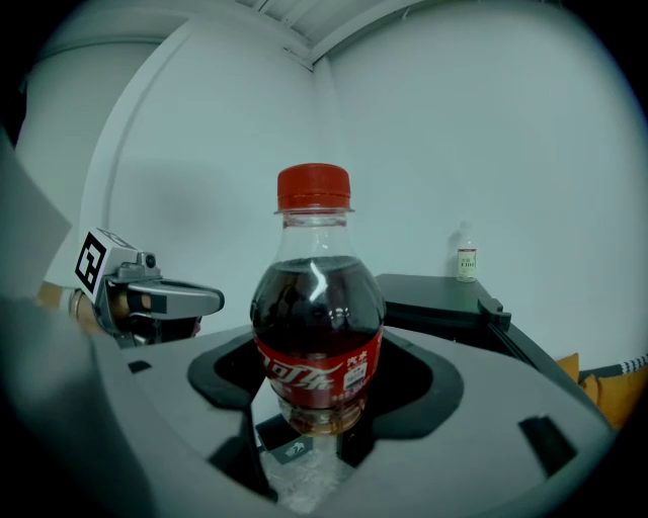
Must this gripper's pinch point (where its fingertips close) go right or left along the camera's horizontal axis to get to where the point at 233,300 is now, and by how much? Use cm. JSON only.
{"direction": "left", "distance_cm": 34.7}

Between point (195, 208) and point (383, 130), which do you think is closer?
point (195, 208)

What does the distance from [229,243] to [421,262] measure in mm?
779

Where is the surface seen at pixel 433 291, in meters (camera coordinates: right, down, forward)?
(0.304, 0.102, 0.366)

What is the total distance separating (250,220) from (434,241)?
75.8 centimetres

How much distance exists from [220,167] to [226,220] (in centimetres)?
21.8

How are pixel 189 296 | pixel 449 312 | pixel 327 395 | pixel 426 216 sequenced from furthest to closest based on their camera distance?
pixel 426 216 → pixel 449 312 → pixel 189 296 → pixel 327 395

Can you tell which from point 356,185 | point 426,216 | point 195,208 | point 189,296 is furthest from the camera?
point 356,185

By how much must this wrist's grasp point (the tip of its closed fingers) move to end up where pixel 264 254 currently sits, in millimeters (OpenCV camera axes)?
(-248, -56, 525)

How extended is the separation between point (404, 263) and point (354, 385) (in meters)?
0.670

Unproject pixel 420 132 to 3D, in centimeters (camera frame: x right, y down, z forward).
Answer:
(43.1, -55.2, 50.5)

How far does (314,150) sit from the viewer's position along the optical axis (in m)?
0.828

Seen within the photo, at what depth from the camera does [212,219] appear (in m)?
0.481

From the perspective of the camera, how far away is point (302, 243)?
0.056 m

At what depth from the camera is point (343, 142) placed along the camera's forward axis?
0.767 meters

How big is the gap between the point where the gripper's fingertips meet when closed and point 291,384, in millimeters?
54

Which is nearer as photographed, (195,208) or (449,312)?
(449,312)

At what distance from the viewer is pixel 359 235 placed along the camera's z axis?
769 millimetres

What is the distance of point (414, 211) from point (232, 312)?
851mm

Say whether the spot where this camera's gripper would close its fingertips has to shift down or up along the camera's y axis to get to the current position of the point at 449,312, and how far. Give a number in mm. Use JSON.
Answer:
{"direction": "down", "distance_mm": 63}

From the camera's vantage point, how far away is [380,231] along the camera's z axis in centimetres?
69.6

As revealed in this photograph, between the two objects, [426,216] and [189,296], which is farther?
[426,216]

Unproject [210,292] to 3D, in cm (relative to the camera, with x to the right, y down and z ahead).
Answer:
(-12.4, 4.1, 14.1)

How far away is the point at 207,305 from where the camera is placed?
135 millimetres

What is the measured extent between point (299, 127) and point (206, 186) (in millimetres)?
645

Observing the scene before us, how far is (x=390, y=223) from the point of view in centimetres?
66.0

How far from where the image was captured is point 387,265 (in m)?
0.686
